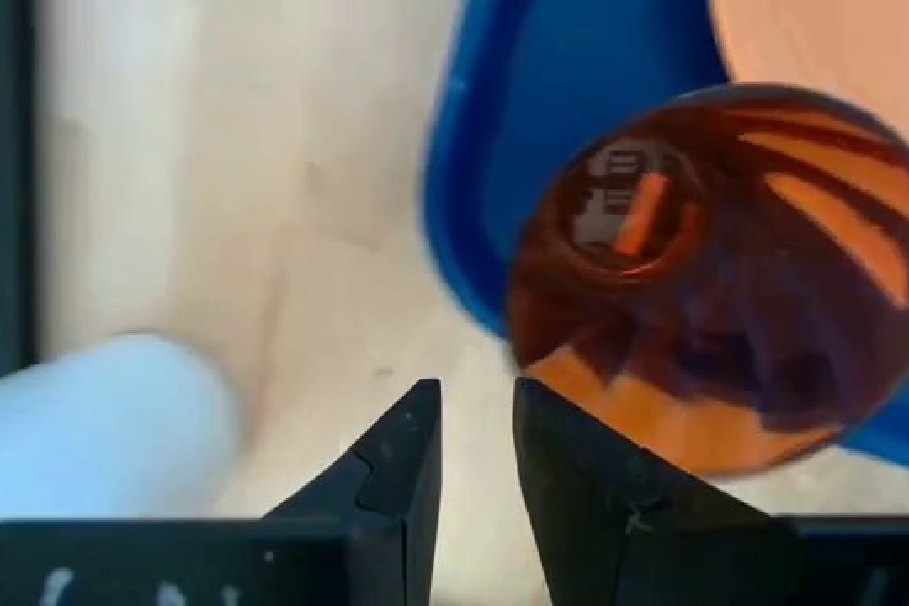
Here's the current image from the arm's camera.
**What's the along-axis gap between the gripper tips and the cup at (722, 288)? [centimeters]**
1.6

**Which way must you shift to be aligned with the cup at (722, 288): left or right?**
right

